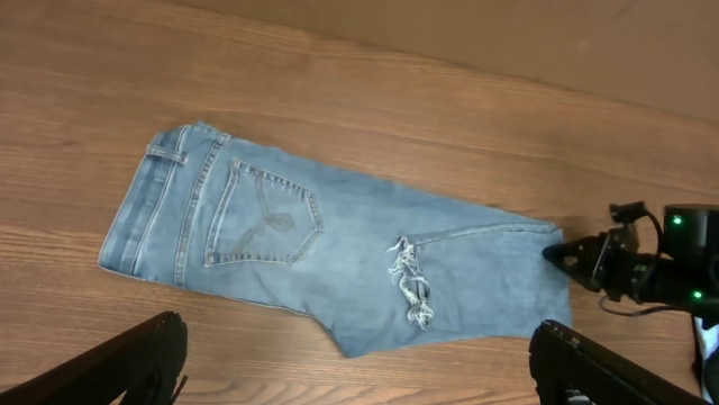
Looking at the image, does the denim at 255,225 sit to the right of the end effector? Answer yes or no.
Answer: No.
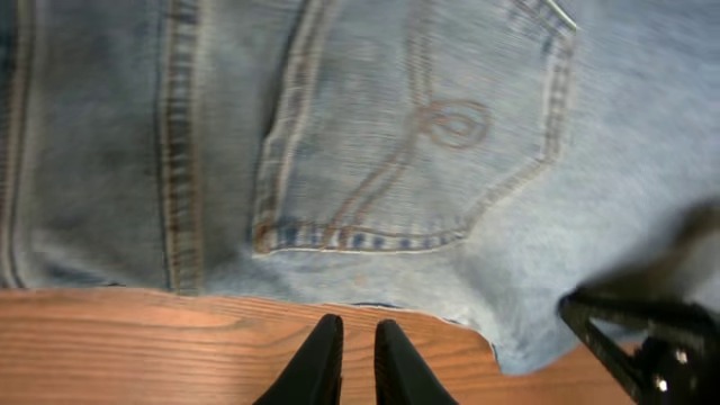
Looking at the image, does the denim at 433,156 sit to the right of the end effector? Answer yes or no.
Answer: Yes.
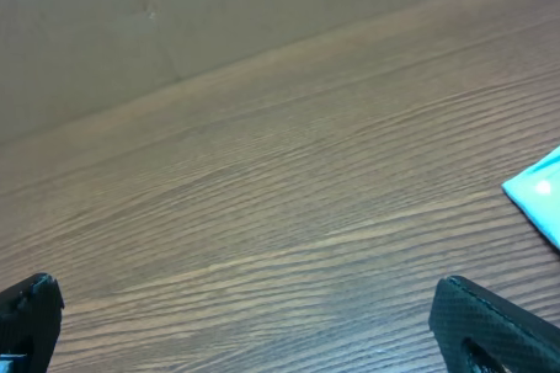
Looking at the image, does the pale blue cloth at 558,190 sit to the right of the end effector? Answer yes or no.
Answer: Yes.
